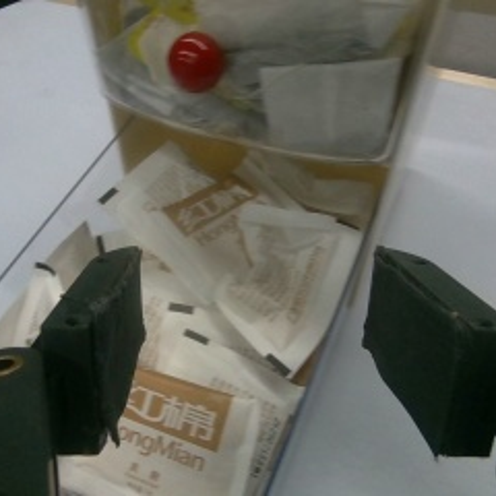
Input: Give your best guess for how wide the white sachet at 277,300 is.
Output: 3.5 centimetres.
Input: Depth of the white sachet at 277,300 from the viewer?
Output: 16.6 centimetres.
